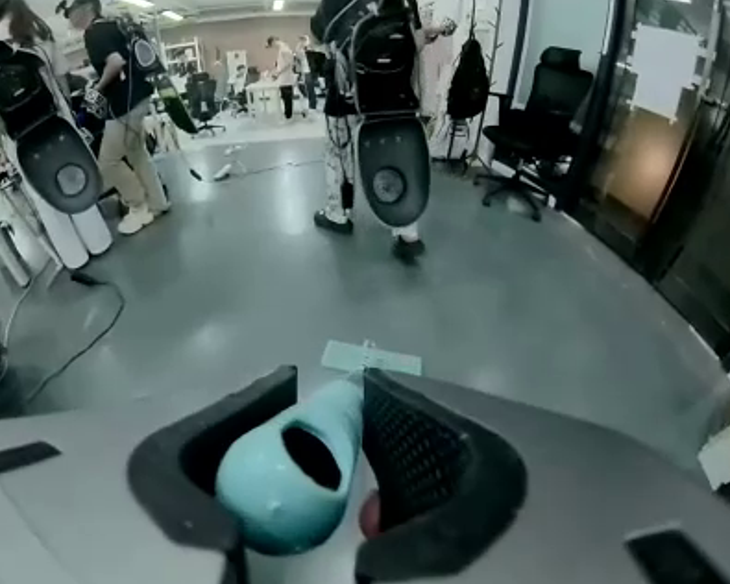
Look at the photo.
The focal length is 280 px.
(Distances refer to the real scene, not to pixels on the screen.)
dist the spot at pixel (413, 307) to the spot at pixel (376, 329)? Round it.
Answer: 20 centimeters.
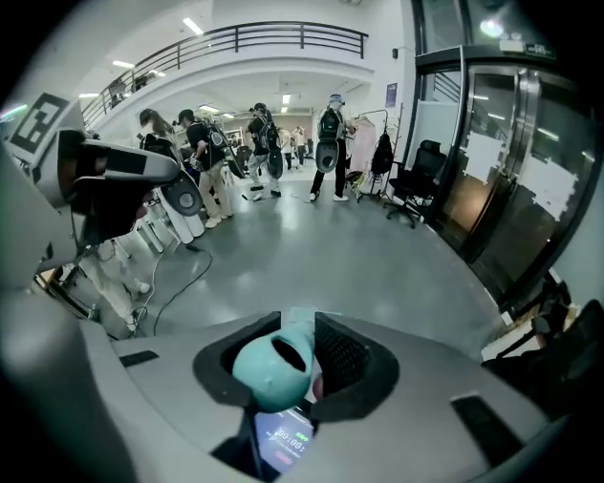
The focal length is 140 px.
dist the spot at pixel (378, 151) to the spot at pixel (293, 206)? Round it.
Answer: 150 centimeters.
